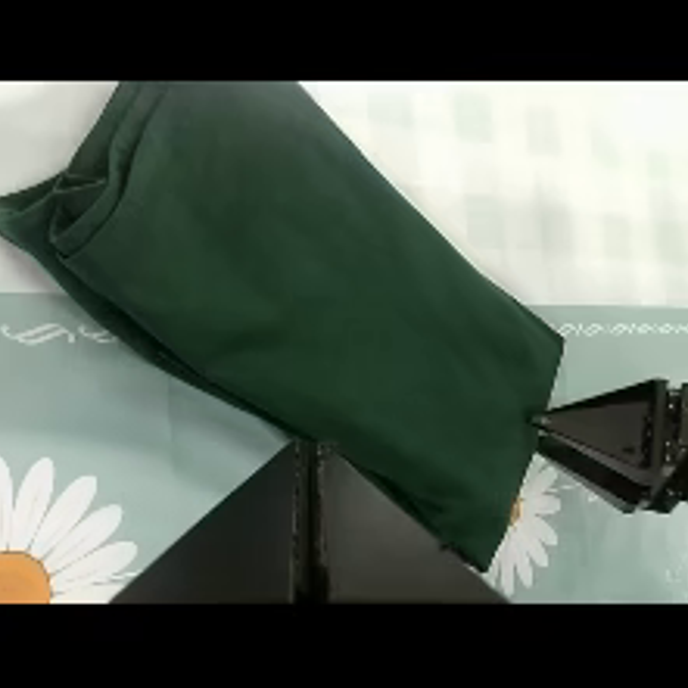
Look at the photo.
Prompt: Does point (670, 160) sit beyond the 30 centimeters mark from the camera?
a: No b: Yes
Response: b: Yes

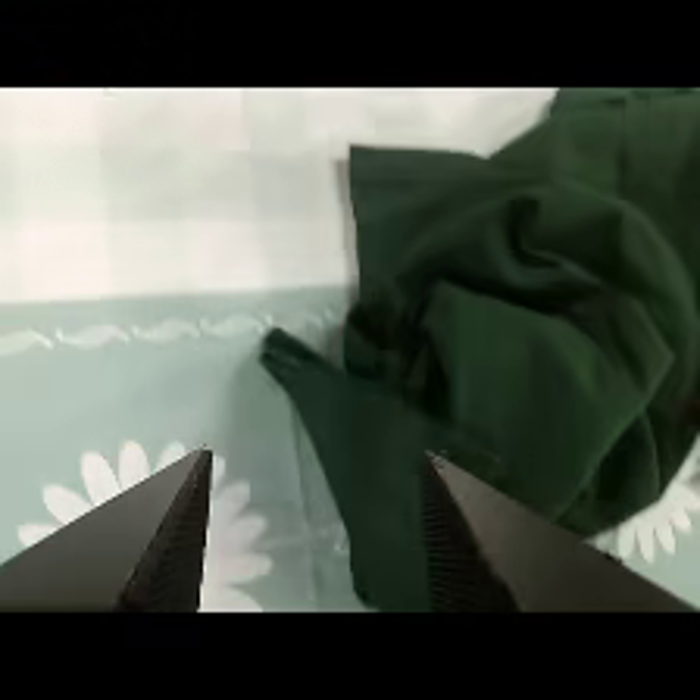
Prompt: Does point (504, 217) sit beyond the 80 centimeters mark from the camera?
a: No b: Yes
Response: a: No

